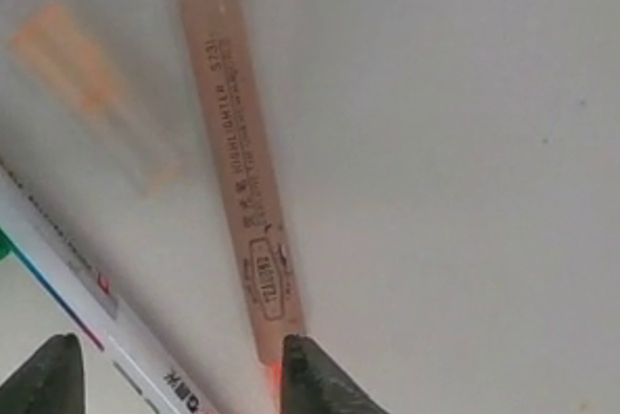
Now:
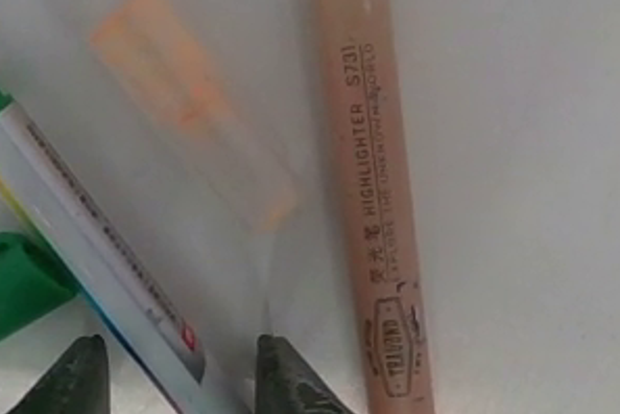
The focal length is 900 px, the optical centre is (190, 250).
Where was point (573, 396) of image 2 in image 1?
[416, 311]
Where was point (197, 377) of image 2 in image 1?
[112, 316]
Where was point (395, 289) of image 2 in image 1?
[263, 231]
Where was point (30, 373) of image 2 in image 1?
out of view
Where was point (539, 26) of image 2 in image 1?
[357, 17]
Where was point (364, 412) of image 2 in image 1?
[251, 338]
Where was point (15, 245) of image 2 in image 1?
out of view
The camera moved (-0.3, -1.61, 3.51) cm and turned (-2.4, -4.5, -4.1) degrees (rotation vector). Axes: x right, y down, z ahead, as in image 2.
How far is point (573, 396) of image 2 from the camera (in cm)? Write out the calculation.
Match in image 1: (416, 311)
Lens distortion: small
Without the rotation = (416, 311) rotated by (2.4, 4.5, 4.1) degrees = (488, 293)
Parallax in y = 293 - 396 = -103 px
Pixels from centre = 293 - 250 = 43 px
Depth = (focal length * move down - pixels from centre * move ahead) / parallax = (900 * (-1.61) - 43 * 3.51) / (-103) = (-1449 - 150.93) / (-103) = -1599.93 / (-103) = 15.5 cm
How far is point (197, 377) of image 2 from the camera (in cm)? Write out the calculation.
Match in image 1: (112, 316)
Lens distortion: small
Without the rotation = (112, 316) rotated by (2.4, 4.5, 4.1) degrees = (180, 275)
Parallax in y = 275 - 377 = -102 px
Pixels from centre = 275 - 250 = 25 px
Depth = (focal length * move down - pixels from centre * move ahead) / parallax = (900 * (-1.61) - 25 * 3.51) / (-102) = (-1449 - 87.75) / (-102) = -1536.75 / (-102) = 15.1 cm
